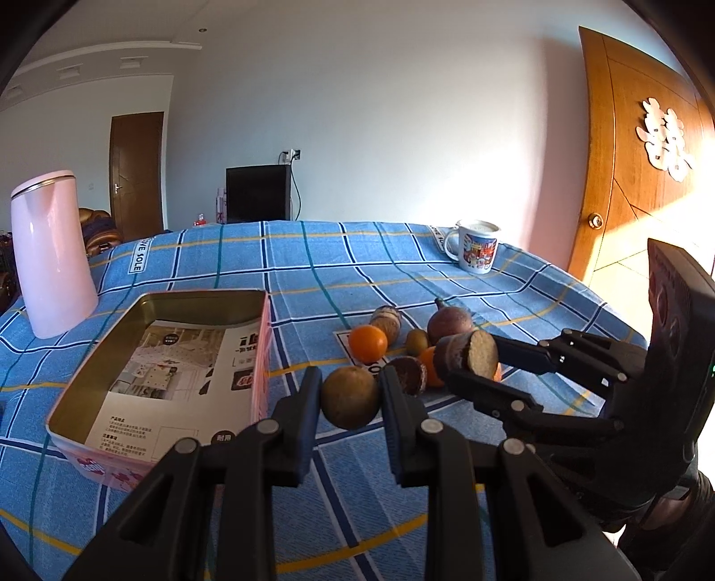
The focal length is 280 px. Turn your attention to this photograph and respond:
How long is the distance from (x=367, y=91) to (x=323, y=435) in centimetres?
165.0

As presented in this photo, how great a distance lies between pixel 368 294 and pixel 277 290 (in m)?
0.128

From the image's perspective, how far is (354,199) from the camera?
151.3 centimetres

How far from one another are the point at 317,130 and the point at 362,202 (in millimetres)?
597

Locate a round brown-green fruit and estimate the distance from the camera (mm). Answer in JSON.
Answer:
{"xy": [350, 398], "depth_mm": 103}

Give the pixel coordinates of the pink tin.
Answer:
(264,358)

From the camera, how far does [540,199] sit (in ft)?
3.006

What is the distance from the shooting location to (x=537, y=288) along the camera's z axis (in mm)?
440

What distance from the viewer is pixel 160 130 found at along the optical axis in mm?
2787

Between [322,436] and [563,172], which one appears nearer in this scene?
[322,436]

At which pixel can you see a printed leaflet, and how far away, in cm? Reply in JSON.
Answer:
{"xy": [188, 376], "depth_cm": 20.6}

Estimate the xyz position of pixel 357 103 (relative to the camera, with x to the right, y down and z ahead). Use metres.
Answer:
(0.043, -1.162, 1.256)

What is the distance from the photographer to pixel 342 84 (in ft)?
4.097

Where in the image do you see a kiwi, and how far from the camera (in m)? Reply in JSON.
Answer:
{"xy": [418, 342], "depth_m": 0.260}

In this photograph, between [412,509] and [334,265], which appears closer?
[412,509]

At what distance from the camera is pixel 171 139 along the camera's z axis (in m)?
2.804

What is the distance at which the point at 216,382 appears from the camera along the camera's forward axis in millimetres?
205

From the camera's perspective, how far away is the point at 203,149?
233.3 cm

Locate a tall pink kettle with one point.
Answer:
(52, 255)

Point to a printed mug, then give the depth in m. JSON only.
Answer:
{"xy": [476, 246], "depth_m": 0.498}

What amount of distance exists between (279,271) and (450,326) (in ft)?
0.936

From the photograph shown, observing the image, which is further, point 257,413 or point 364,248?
point 364,248

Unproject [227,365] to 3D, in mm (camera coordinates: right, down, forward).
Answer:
(-110, 54, 225)
